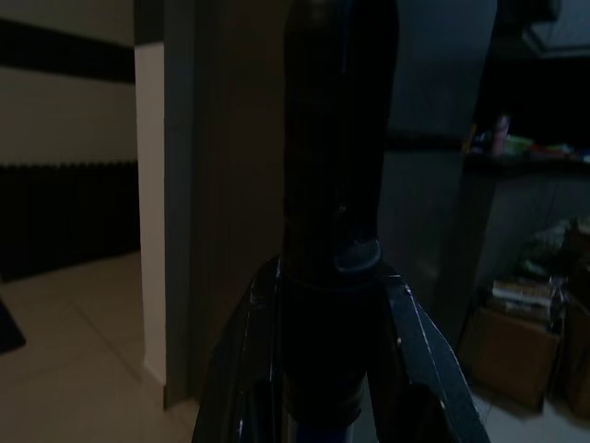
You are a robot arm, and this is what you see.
### I want the one farther from the camera, the spot at pixel (147,379) or the spot at pixel (188,78).
spot at pixel (147,379)

### Find the distance between the spot at pixel (150,380) and the camera. (Unit: inches) Leave out the unit.
45.1

### What is the depth value of the spot at pixel (241,310) in inches? Leave out the unit.
3.1

